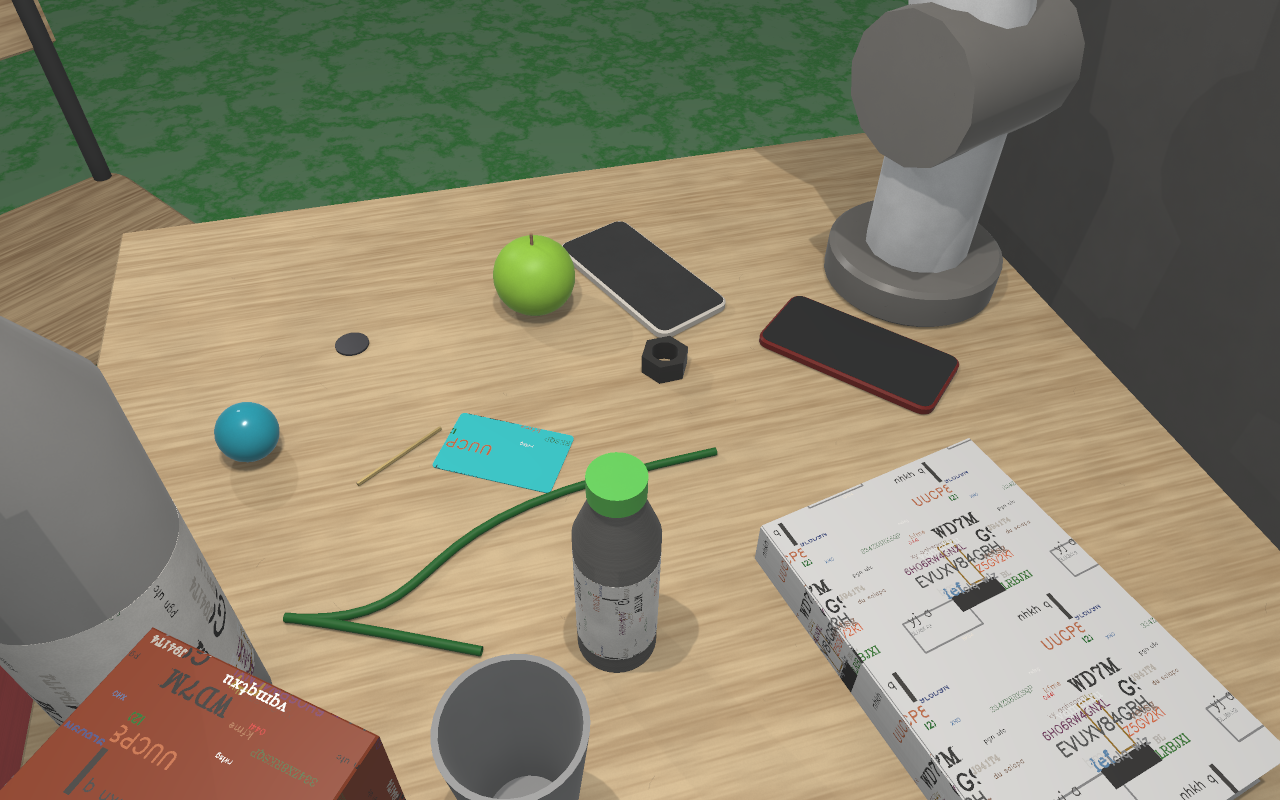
Between pixel (1097,46) and pixel (943,771), the one that comes first in depth is pixel (943,771).
In this image, the depth of pixel (142,657) is roughly 33 centimeters.
In this image, the depth of the phone at (860,354) is roughly 70 centimeters.
The coin at (352,344) sits 71 centimeters from the camera.
